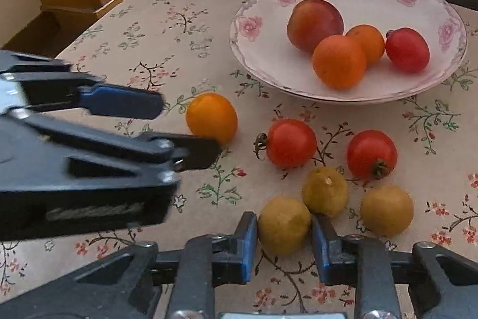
Toward the flowered plate located at 385,2, the orange fruit located at 339,62 must move in the image in this vertical direction: up.
To bring the orange fruit located at 339,62 to the horizontal middle of the image, push it to the left.
To be horizontally centred in the photo, the red tomato located at 405,48 would need to move left.
